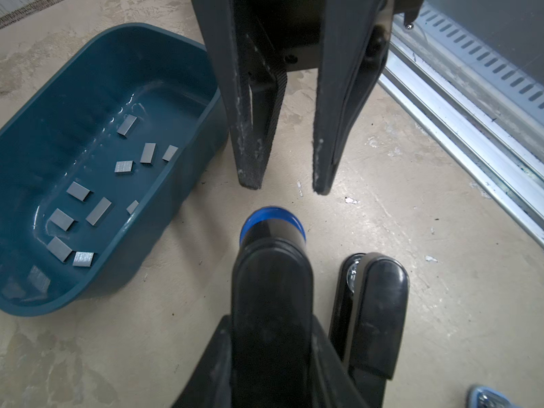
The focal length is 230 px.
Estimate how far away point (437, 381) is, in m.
0.171
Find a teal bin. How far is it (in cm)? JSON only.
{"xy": [141, 72], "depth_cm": 27.6}
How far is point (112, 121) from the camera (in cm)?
27.5
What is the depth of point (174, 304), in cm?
20.6
